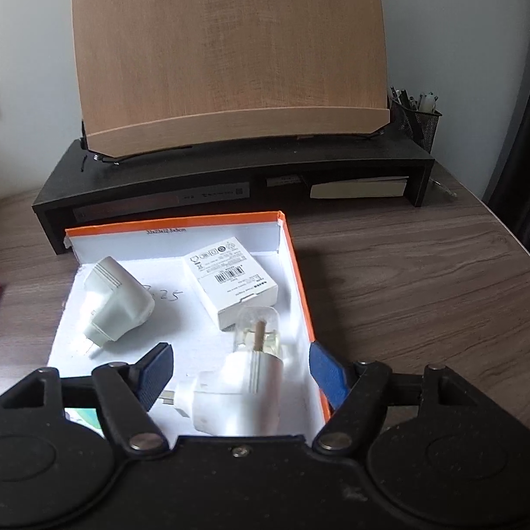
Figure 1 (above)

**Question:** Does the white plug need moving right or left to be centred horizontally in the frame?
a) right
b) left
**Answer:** a) right

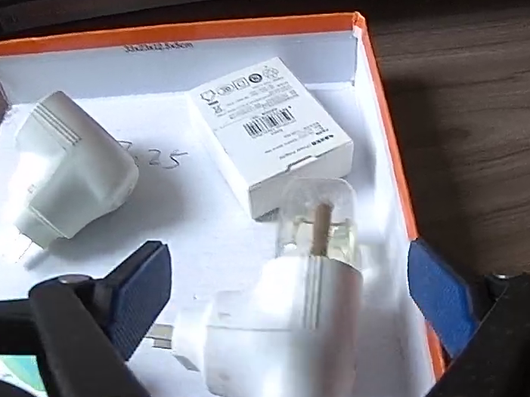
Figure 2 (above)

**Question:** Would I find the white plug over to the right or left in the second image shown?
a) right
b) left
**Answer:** b) left

